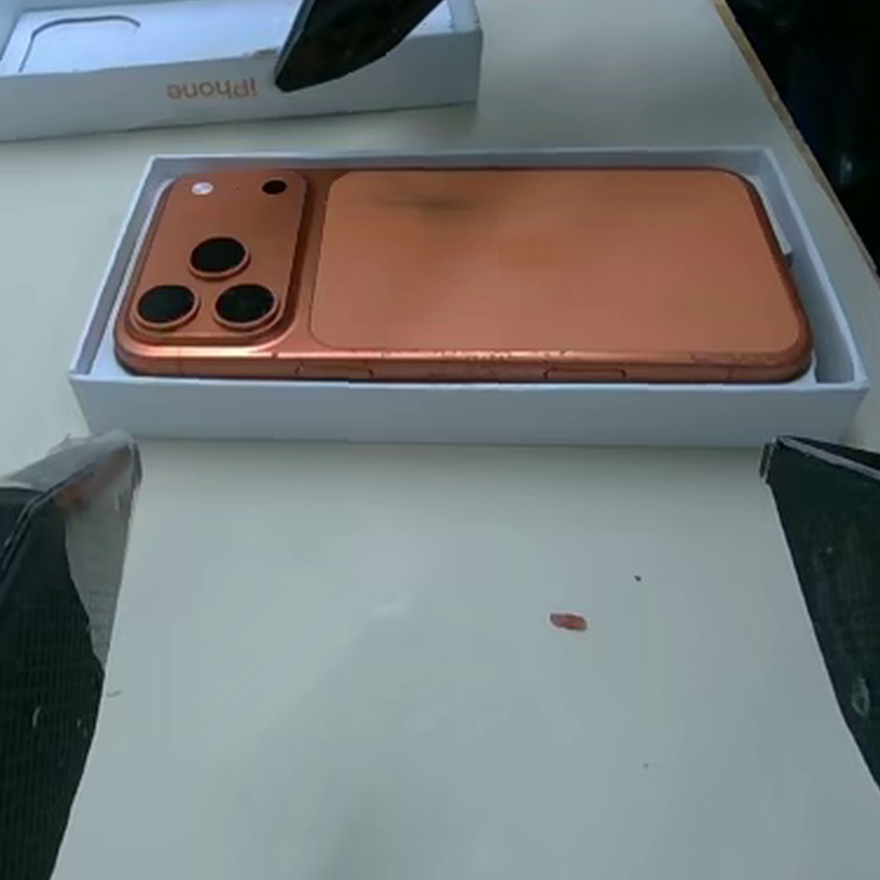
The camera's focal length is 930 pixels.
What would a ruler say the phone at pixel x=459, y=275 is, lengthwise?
~6.3 inches
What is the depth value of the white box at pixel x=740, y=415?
~7.9 inches
